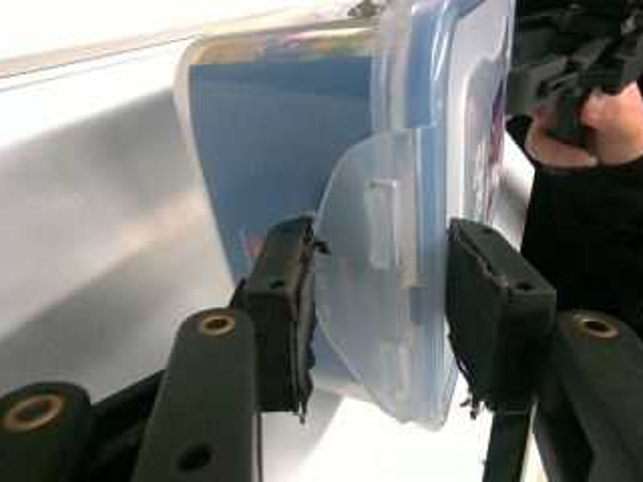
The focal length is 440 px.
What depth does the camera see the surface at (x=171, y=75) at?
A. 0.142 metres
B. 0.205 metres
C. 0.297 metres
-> B
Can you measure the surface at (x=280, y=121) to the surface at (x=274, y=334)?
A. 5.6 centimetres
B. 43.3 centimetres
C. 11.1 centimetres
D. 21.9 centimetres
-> A
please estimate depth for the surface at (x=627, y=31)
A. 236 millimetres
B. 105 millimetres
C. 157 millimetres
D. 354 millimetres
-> A
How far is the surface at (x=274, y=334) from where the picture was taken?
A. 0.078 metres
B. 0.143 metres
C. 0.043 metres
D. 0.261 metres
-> A
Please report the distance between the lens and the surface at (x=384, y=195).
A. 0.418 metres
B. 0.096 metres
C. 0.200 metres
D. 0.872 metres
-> B
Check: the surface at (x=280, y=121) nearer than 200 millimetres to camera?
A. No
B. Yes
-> B
